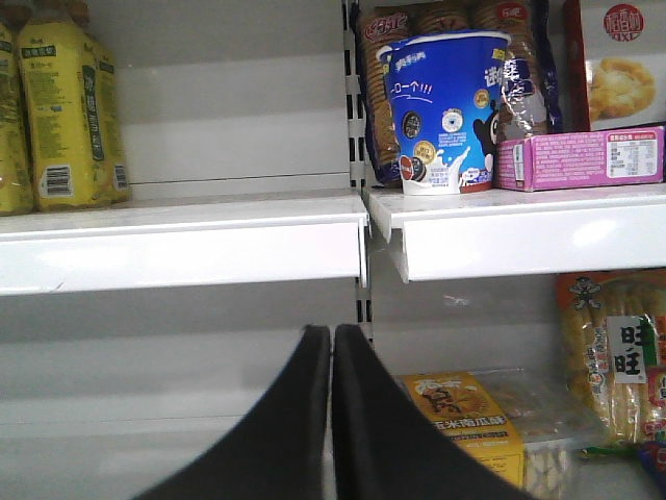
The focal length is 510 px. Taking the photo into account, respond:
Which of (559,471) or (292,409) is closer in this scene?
(292,409)

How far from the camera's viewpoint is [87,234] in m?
0.293

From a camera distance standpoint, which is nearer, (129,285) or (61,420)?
(129,285)

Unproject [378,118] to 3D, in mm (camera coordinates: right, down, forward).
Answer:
(49, -122, 534)

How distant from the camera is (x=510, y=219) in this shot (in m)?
0.253

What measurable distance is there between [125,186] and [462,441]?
449 mm

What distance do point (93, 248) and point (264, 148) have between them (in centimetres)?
35.6

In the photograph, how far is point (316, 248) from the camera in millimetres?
285

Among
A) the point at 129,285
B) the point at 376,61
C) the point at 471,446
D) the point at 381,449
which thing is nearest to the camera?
the point at 381,449

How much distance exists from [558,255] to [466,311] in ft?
1.340

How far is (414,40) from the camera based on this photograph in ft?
1.166

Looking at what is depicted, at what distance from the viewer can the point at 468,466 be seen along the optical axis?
0.218ft

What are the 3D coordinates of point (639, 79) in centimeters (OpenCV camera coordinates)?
(31.6, -16.0, 53.1)

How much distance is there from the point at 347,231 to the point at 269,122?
0.366 meters

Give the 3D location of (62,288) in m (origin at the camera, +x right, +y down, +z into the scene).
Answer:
(-0.147, 0.029, 0.284)

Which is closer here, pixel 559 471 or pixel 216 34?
pixel 559 471

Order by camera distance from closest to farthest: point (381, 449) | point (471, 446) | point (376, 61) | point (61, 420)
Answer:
point (381, 449), point (471, 446), point (376, 61), point (61, 420)

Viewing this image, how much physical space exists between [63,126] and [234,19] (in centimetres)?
22.6

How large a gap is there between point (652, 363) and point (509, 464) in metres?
0.238

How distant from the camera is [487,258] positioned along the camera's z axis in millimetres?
247

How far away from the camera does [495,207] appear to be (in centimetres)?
25.8

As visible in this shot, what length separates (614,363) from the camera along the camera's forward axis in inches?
22.40

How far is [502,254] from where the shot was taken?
24.7cm
